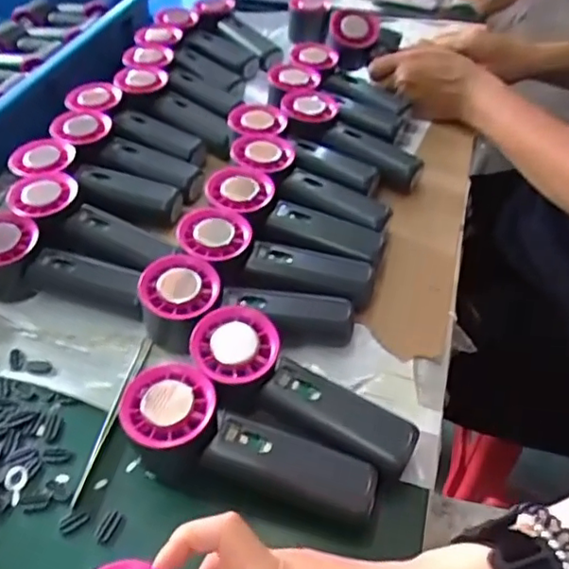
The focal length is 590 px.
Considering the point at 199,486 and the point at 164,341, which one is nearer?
the point at 199,486

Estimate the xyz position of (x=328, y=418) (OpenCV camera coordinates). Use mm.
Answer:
(28, 85, 378)

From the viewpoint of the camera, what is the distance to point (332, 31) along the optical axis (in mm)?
688

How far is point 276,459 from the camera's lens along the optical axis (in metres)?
0.358

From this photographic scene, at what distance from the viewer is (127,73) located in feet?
2.079

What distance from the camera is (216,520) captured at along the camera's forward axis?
29.0 cm

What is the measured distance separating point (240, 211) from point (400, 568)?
286 mm

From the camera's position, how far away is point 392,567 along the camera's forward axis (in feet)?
0.976

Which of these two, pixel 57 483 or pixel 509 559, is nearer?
pixel 509 559

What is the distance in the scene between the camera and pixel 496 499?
3.147 ft

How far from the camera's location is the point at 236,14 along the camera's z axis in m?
0.806

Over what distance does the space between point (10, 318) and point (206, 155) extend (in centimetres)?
25.5

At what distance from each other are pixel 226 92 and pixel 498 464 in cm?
70.7

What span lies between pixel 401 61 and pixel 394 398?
411 millimetres

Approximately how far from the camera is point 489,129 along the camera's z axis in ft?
2.015

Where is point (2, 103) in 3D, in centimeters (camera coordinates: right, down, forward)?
(-31.0, -19.9, 63.4)

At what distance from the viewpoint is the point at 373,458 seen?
371mm

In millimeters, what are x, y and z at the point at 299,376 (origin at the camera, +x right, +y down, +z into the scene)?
(9, 60, 391)

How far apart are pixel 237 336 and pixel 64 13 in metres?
0.664

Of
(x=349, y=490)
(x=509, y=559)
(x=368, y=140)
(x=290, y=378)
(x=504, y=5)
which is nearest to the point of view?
(x=509, y=559)

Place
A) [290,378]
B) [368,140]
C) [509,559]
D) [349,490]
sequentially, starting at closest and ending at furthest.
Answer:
[509,559]
[349,490]
[290,378]
[368,140]

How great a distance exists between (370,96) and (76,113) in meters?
0.315

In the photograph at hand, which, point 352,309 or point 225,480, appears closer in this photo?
point 225,480
